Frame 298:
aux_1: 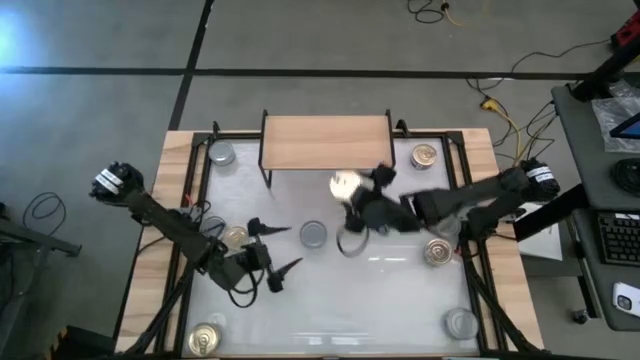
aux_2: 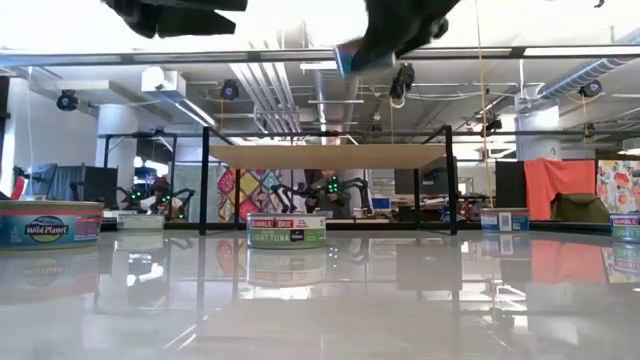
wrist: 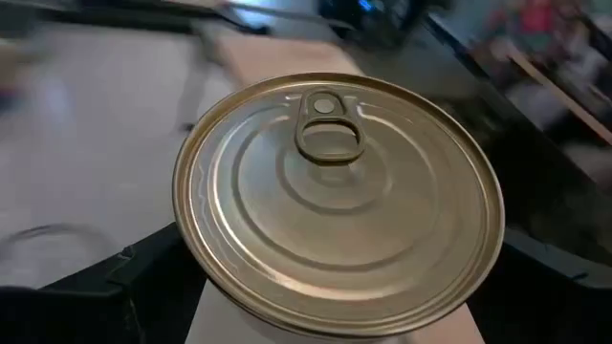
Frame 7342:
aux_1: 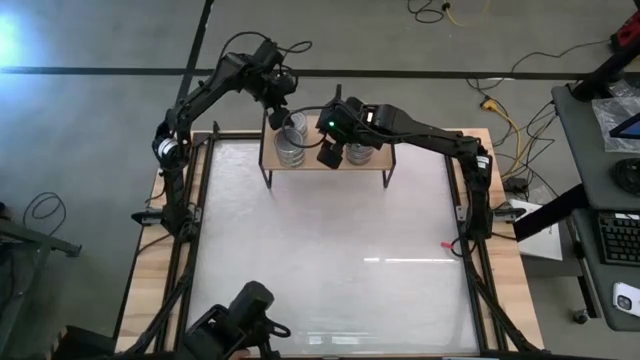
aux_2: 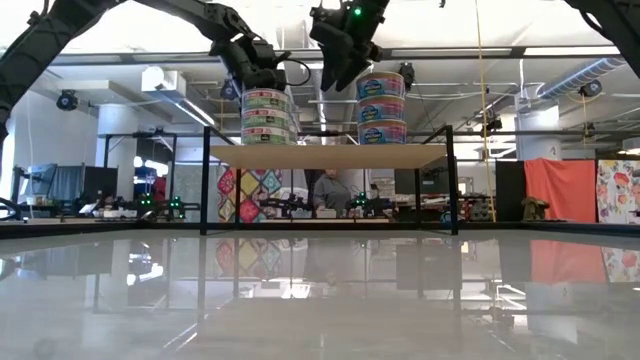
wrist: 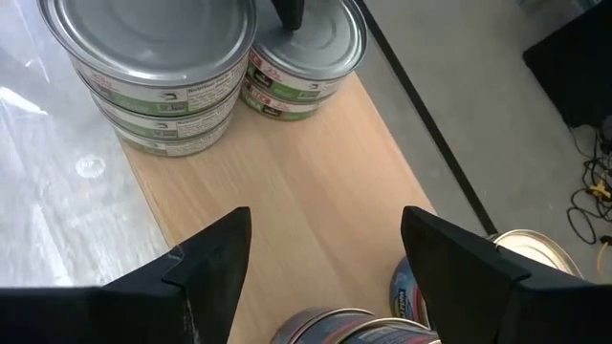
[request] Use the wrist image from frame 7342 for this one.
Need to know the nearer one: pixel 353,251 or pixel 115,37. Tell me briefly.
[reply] Should be pixel 115,37.
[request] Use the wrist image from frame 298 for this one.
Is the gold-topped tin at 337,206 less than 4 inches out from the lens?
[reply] Yes
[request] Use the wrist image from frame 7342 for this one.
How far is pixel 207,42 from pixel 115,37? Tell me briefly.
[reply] Best guess: 1.5 inches.
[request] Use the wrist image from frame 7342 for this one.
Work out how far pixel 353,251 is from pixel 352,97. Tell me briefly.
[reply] I'd say 5.1 inches.
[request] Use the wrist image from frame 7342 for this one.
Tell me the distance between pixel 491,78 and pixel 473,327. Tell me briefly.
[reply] approx 86.7 inches
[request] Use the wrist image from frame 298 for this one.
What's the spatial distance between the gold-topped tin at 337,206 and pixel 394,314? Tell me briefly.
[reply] About 1.1 inches.
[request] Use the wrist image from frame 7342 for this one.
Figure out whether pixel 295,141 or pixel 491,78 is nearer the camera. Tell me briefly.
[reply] Going with pixel 295,141.
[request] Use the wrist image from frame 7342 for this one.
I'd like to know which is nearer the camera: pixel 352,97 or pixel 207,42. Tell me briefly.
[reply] I'd say pixel 207,42.
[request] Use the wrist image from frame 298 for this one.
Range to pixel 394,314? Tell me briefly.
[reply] Roughly 2.6 inches from the viewpoint.
